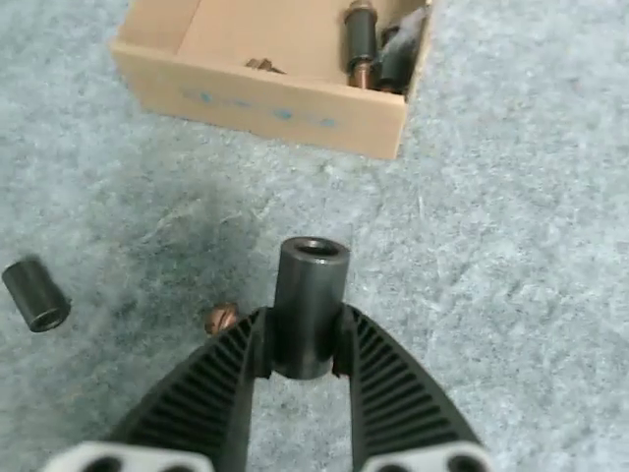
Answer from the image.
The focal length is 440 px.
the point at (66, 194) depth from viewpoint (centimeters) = 25.2
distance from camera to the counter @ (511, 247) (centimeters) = 22.5
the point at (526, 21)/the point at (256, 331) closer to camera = point at (256, 331)
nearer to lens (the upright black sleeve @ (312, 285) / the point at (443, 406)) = point at (443, 406)
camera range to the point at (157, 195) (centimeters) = 24.8
